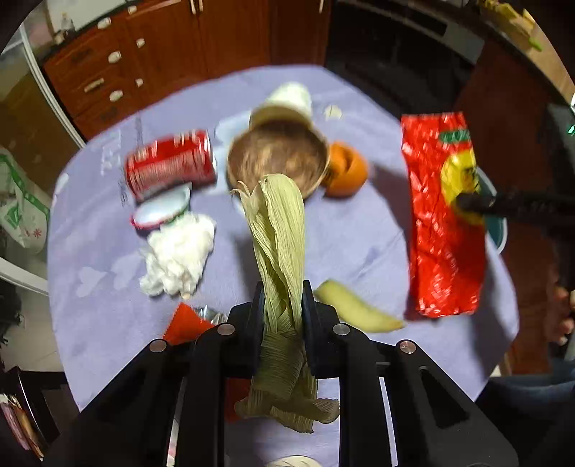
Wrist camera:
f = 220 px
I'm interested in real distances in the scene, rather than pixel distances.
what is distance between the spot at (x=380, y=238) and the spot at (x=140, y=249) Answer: about 254 mm
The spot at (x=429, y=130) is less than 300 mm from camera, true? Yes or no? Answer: yes
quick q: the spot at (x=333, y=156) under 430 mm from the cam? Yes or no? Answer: yes
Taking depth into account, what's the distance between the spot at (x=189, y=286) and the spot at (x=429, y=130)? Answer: about 291 mm
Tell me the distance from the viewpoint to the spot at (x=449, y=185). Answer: about 177 mm
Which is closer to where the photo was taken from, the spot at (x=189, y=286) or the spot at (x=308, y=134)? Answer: the spot at (x=189, y=286)
